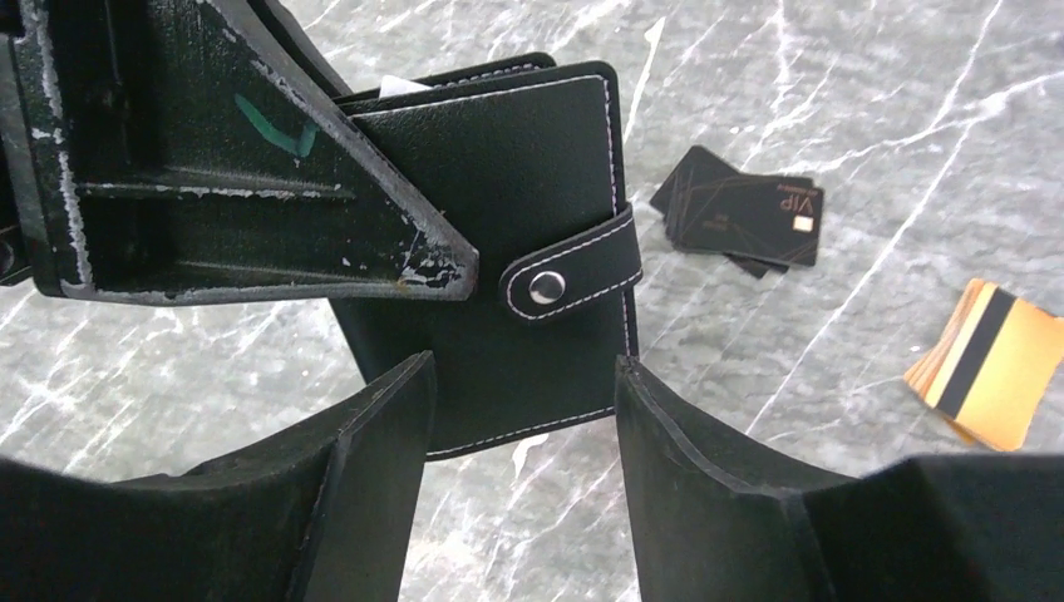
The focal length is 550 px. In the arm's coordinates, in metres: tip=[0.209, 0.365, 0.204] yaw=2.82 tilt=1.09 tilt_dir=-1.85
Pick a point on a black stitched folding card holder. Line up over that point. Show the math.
Black stitched folding card holder: at (500, 141)
Spot straight below the gripper: (523, 368)
Error right in the image ≈ -0.002 m
Error up in the image ≈ 0.051 m
Image right, in the arm's axes = (cos(yaw), sin(yaw)) = (cos(2.82), sin(2.82)) = (-0.949, 0.316)
Image up, in the arm's axes = (-sin(yaw), cos(yaw)) = (-0.316, -0.949)
Move = error right · image right + error up · image up = -0.002 · (-0.949, 0.316) + 0.051 · (-0.316, -0.949) = (-0.014, -0.049) m
Target = tip + move = (0.209, 0.365) + (-0.014, -0.049) = (0.195, 0.316) m
Length of the move = √((-0.014)² + (-0.049)²) = 0.051 m
Already lined up (within 0.02 m)? 0.051 ≥ 0.02, so no
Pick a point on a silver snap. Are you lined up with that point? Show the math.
Silver snap: at (548, 282)
Spot straight below the gripper: (523, 368)
Error right in the image ≈ 0.008 m
Error up in the image ≈ 0.021 m
Image right, in the arm's axes = (cos(yaw), sin(yaw)) = (cos(2.82), sin(2.82)) = (-0.949, 0.316)
Image up, in the arm's axes = (-sin(yaw), cos(yaw)) = (-0.316, -0.949)
Move = error right · image right + error up · image up = 0.008 · (-0.949, 0.316) + 0.021 · (-0.316, -0.949) = (-0.014, -0.017) m
Target = tip + move = (0.209, 0.365) + (-0.014, -0.017) = (0.195, 0.348) m
Length of the move = √((-0.014)² + (-0.017)²) = 0.022 m
Lined up (within 0.02 m)? 0.022 ≥ 0.02, so no
